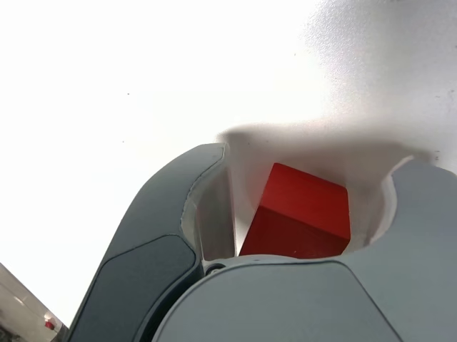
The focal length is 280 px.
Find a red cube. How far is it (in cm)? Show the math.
Location: (300, 221)
Endpoints: (258, 208), (348, 242)
Size in the image = √((348 − 258)² + (242 − 208)²) = 96 px
Real size ≈ 4.0 cm
Distance = focal length × real size / size in the image = 280 × 4.0 / 96 = 11.7 cm
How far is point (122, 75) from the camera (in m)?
0.15
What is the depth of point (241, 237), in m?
0.19
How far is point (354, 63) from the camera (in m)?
0.11
